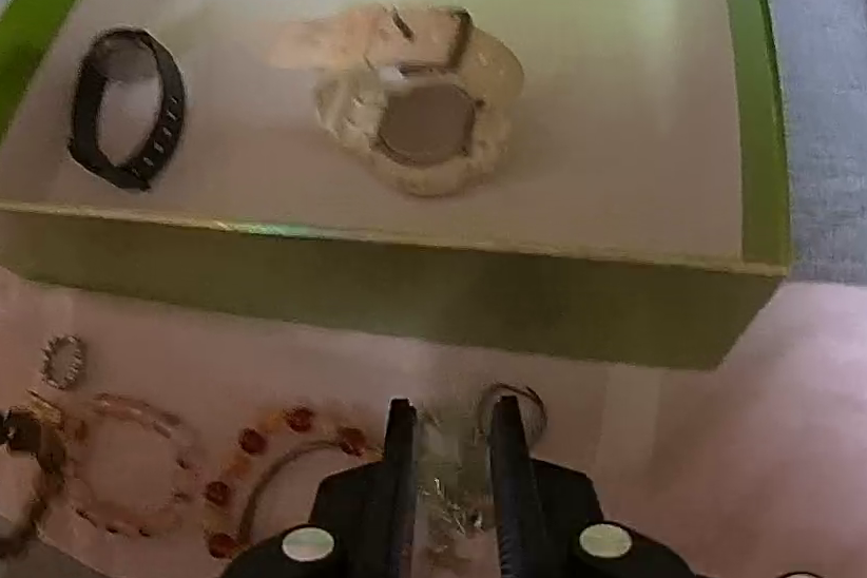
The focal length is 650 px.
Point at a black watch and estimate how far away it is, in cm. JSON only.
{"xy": [119, 54], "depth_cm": 24.7}
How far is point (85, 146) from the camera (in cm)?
23.8
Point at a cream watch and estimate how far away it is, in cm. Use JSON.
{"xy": [424, 59], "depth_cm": 16.9}
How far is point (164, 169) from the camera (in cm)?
24.2
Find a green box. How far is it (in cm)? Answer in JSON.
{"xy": [553, 296], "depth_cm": 14.3}
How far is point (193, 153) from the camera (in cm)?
24.3
